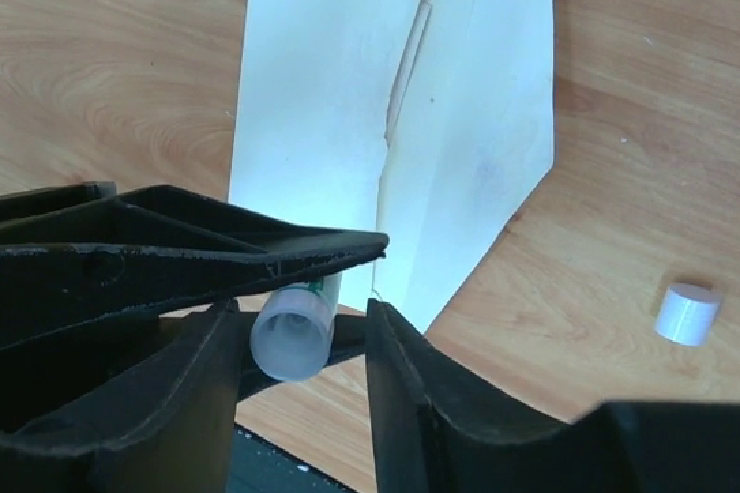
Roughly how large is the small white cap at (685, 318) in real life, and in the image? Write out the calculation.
True size: about 2.6 cm
Edge pixels: (676, 343), (697, 286)
Size in pixels = sqrt((697 - 676)^2 + (343 - 286)^2) = 61 px
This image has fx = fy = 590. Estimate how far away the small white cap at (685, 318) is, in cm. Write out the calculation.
Depth = focal length * true size / size in pixels = 590 * 2.6 / 61 = 25.1 cm
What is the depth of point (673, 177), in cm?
24.7
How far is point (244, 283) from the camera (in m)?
0.149
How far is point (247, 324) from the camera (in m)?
0.147
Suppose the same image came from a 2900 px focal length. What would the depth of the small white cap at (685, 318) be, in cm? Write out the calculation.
Depth = focal length * true size / size in pixels = 2900 * 2.6 / 61 = 123.6 cm
